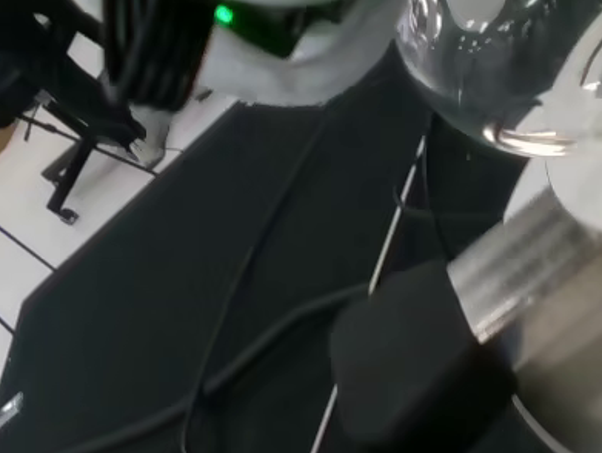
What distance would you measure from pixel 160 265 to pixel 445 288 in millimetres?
446

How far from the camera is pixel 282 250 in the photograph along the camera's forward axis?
1.658 feet

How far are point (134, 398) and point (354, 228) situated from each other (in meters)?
0.16

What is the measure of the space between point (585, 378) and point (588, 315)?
0.039ft

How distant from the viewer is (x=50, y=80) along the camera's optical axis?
10.022ft

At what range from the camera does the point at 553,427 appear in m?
0.17

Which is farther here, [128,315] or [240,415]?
[128,315]

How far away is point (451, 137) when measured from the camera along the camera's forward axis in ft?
1.48

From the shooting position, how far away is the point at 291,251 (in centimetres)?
49.6

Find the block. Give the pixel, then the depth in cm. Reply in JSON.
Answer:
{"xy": [416, 369], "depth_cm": 17.4}

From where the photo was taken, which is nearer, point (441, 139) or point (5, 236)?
point (441, 139)

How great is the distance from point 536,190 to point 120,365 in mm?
394

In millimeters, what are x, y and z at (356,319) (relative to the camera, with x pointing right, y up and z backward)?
(12, -20, -198)

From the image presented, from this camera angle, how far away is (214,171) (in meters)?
0.65

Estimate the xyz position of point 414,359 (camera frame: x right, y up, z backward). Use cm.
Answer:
(2.2, -2.5, -17.7)

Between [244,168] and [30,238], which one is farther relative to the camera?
[30,238]

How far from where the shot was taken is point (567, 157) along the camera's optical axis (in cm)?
17.6

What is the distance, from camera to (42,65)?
3.05 meters

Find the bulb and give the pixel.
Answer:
(539, 46)
